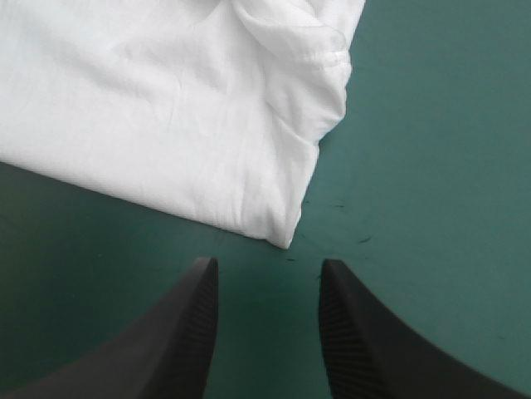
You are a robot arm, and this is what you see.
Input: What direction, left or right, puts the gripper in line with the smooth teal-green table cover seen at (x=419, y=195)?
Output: right
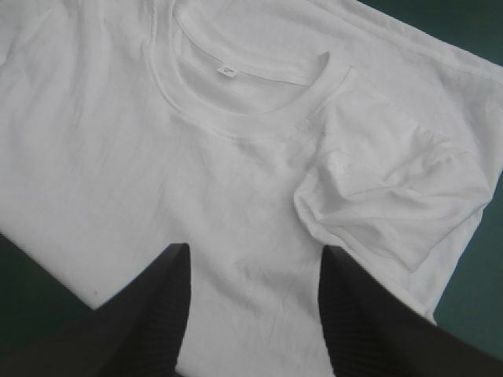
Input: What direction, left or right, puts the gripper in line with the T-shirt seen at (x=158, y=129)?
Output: left
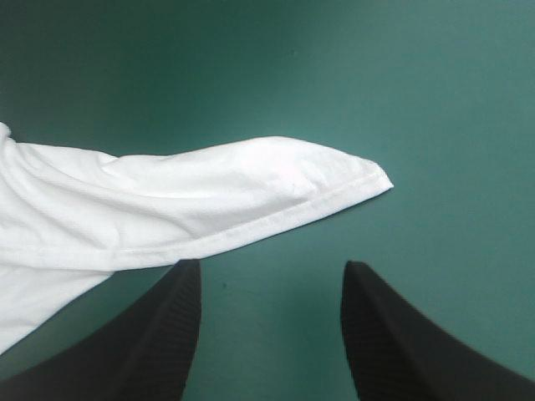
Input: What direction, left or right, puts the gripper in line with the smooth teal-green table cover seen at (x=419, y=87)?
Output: right
